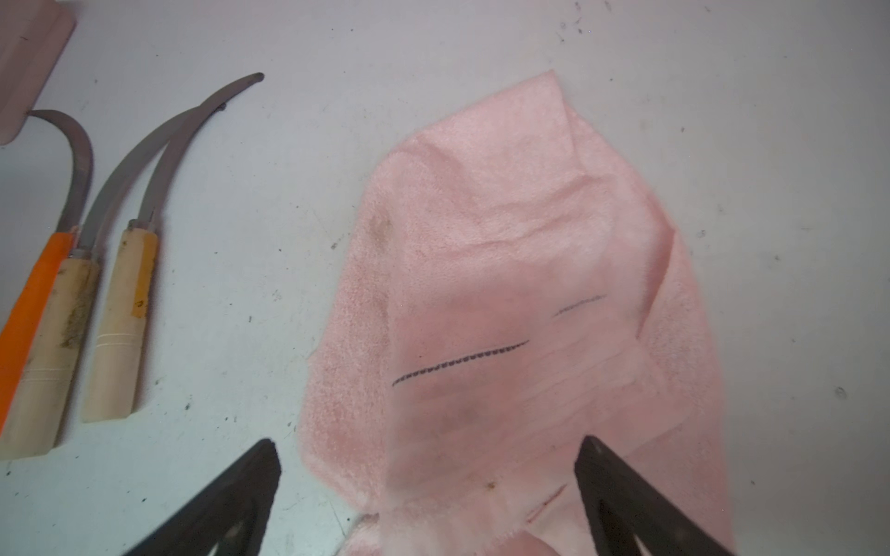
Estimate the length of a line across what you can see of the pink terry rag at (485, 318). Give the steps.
Physical size ≈ 23.8 cm
Opposite edges: (326, 328), (702, 305)
Size in the image = √((702 - 326)² + (328 - 305)²) = 377 px
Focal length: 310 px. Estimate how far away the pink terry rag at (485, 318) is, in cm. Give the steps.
Distance = focal length × physical size / size in the image = 310 × 23.8 / 377 = 19.6 cm
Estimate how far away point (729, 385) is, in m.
0.176
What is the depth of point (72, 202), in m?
0.277
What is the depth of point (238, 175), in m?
0.262
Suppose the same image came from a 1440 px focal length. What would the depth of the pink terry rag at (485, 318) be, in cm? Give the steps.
Distance = focal length × physical size / size in the image = 1440 × 23.8 / 377 = 90.9 cm
